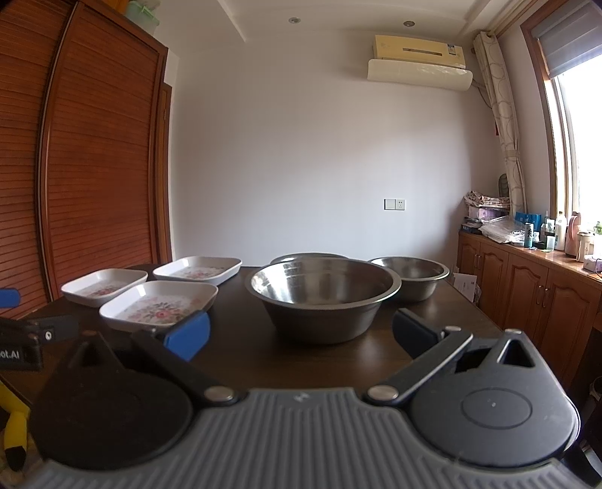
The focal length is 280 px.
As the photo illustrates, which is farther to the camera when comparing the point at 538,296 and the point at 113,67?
the point at 538,296

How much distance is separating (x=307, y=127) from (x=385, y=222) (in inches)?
38.00

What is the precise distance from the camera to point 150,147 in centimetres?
120.7

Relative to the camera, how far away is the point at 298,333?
271 mm

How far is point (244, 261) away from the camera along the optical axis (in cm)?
230.1

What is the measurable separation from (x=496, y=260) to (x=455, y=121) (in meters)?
1.198

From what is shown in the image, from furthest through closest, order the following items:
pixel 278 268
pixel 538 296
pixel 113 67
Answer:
pixel 538 296 → pixel 113 67 → pixel 278 268

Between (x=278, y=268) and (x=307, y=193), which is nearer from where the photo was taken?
(x=278, y=268)

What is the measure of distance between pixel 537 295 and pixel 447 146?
139.8 centimetres

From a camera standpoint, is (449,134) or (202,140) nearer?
(449,134)

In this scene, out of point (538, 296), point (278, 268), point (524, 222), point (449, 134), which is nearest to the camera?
point (278, 268)

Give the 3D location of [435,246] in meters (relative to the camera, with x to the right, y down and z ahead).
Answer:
(1.068, -0.018, 2.089)

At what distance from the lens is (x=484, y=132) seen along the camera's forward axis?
1.847 m

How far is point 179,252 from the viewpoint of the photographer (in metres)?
2.363

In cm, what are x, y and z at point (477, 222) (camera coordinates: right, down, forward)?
(127.9, -19.1, 176.8)

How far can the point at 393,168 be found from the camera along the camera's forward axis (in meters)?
2.030

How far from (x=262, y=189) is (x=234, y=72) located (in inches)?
43.40

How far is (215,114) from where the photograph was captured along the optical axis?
6.904 ft

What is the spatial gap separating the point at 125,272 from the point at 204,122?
2.086 metres

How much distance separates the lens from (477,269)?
1712mm

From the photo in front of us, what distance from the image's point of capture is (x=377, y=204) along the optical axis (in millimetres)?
2094

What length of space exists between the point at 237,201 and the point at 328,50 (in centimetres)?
150.5

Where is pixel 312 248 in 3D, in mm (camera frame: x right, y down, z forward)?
(67, -6, 2216)
